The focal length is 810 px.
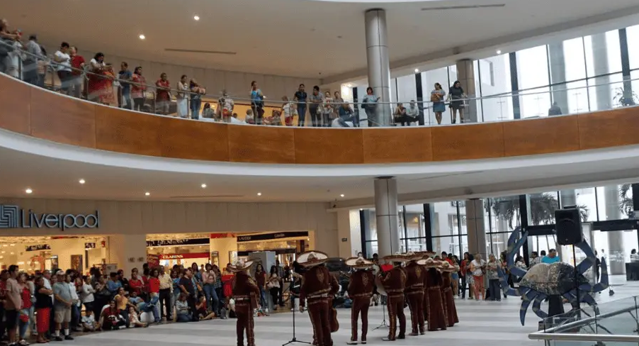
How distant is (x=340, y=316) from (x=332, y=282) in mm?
7523

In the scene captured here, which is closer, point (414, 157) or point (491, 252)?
point (414, 157)

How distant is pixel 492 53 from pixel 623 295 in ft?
33.5

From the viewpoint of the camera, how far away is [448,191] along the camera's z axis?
3204 centimetres

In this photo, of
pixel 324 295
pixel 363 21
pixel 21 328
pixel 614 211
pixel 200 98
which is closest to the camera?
pixel 324 295

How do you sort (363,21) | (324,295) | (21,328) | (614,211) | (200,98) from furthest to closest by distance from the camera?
(614,211) → (363,21) → (200,98) → (21,328) → (324,295)

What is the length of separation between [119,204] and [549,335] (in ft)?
84.3

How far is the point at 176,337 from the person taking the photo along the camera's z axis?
19.0m

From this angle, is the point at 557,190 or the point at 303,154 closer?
the point at 303,154

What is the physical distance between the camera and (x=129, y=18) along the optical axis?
2475 centimetres

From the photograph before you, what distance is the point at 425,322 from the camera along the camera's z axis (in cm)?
1953

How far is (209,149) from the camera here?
2252cm

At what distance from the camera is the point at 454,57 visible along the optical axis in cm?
3095

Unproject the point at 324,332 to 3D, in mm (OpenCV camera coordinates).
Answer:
(94, 2904, 14821)

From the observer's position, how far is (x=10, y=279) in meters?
17.7

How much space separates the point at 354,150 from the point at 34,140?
33.9 feet

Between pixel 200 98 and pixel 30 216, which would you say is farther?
pixel 30 216

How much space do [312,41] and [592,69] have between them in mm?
12608

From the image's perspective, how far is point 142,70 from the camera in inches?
1177

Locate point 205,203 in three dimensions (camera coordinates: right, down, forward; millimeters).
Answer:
(-4695, 1262, 33037)

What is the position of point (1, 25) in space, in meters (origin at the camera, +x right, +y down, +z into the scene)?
(-6.70, -3.09, 16.78)

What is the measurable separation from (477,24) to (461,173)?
5.64 m

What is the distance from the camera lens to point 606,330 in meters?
6.71
